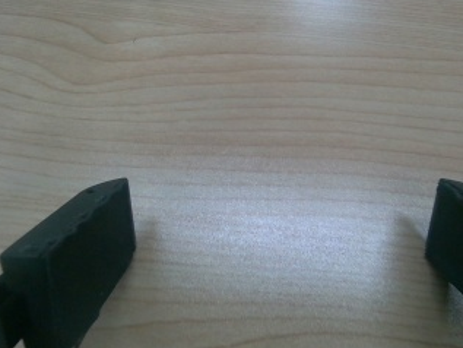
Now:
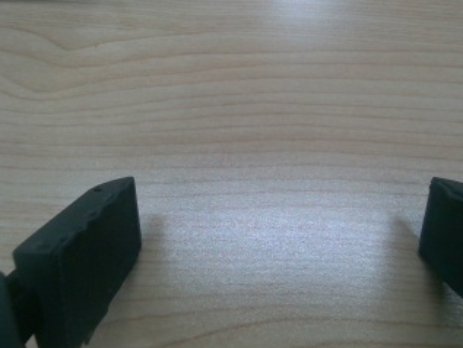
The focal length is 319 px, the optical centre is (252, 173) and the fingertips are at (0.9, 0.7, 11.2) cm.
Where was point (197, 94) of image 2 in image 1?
[236, 94]
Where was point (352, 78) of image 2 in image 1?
[394, 86]
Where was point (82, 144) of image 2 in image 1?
[119, 139]
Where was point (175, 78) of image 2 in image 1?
[214, 77]
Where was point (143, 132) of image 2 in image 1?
[181, 131]
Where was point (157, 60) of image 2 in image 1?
[194, 58]
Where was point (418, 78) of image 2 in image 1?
out of view
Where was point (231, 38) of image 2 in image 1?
[271, 39]
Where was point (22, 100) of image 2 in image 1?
[60, 92]
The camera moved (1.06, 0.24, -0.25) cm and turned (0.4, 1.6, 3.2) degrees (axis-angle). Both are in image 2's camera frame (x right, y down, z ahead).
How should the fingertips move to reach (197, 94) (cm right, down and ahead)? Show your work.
Match in image 1: (236, 94)
Lens distortion: small
Corrected for the turn = (236, 94) rotated by (-0.4, -1.6, -3.2) degrees = (223, 97)
Disparity in x = 223 − 197 = 26 px
Pixels from centre = 223 − 252 = -29 px
Depth = (focal length × move right − pixels from centre × move ahead) / disparity = (319 × 1.06 − (-29) × (-0.25)) / 26 = (338.14 − 7.25) / 26 = 330.89 / 26 = 12.7 cm
Right of the camera = (x − centre x) × depth / focal length = (197 − 252) × 12.7 / 319 = -2.2 cm
Down from the camera = (y − centre y) × depth / focal length = (94 − 173) × 12.7 / 319 = -3.1 cm
Offset = (right, down, depth) − fingertips = (-2.2, -3.1, 12.7) − (0.9, 0.7, 11.2) = (-3.1, -3.8, 1.5) cm
Would closing now pinch that exact spot? no
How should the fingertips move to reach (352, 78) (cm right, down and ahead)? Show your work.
Match in image 1: (394, 86)
Lens distortion: small
Corrected for the turn = (394, 86) rotated by (-0.4, -1.6, -3.2) degrees = (378, 82)
Disparity in x = 378 − 352 = 26 px
Pixels from centre = 378 − 252 = 126 px
Depth = (focal length × move right − pixels from centre × move ahead) / disparity = (319 × 1.06 − 126 × (-0.25)) / 26 = (338.14 − (-31.5)) / 26 = 369.64 / 26 = 14.2 cm
Right of the camera = (x − centre x) × depth / focal length = (352 − 252) × 14.2 / 319 = 4.5 cm
Down from the camera = (y − centre y) × depth / focal length = (78 − 173) × 14.2 / 319 = -4.2 cm
Offset = (right, down, depth) − fingertips = (4.5, -4.2, 14.2) − (0.9, 0.7, 11.2) = (3.6, -4.9, 3.0) cm
Would closing now pinch that exact spot? no
